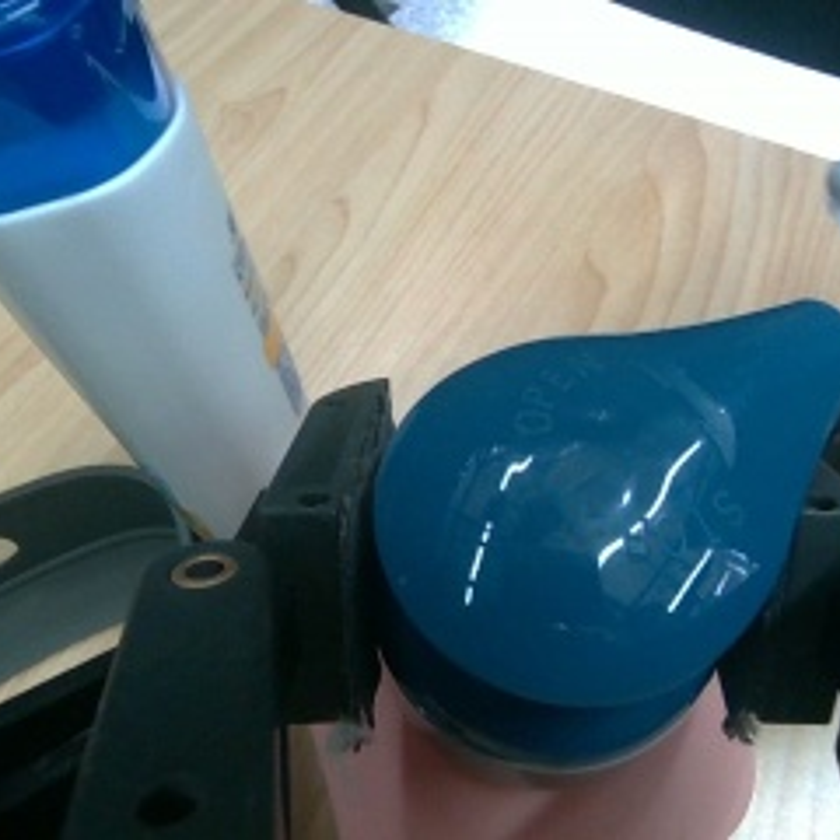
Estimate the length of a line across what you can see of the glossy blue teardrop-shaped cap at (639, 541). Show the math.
Real span ≈ 4.3 cm
Endpoints: (384, 580), (795, 518)
Span in pixels = √((795 - 384)² + (580 - 518)²) = 416 px
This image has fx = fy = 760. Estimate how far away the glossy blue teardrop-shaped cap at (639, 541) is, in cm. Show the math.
Depth = focal length × real span / span in pixels = 760 × 4.3 / 416 = 7.9 cm
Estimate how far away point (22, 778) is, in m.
0.06
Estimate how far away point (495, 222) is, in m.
0.28
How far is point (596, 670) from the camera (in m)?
0.07
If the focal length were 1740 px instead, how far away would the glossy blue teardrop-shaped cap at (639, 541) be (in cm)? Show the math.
Depth = focal length × real span / span in pixels = 1740 × 4.3 / 416 = 18.0 cm
